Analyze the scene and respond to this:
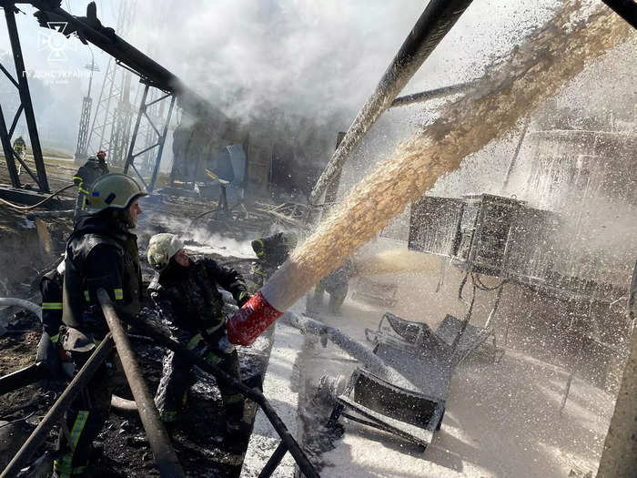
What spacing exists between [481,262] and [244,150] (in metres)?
17.9

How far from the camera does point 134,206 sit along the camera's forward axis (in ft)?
9.98

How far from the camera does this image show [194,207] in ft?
58.3

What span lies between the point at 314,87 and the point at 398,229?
1131cm

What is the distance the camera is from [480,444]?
397 cm

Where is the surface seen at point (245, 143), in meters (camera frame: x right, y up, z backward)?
(-4.12, 5.38, -20.89)

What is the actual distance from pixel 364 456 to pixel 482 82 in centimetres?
348

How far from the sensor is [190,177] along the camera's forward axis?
22.1 meters

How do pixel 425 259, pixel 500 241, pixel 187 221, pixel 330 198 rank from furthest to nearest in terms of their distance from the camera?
pixel 187 221 > pixel 425 259 > pixel 330 198 > pixel 500 241

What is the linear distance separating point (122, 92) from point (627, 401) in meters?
44.3

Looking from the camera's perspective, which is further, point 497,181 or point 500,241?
point 497,181

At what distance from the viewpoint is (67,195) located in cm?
1302

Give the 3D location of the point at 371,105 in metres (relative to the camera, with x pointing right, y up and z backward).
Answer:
(0.45, 1.13, -3.13)

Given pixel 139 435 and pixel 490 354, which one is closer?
pixel 139 435

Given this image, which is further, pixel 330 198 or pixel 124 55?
pixel 124 55

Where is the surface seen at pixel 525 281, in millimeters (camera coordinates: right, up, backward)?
(2797, -578, -5016)

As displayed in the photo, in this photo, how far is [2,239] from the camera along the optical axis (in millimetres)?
6691

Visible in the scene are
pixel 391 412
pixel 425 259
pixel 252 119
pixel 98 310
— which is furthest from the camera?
pixel 252 119

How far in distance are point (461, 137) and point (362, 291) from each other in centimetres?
596

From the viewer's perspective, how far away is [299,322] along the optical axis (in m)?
5.21

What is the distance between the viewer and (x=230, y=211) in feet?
46.9

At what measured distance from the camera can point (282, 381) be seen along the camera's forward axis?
13.1ft

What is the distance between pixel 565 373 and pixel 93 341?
22.4 feet
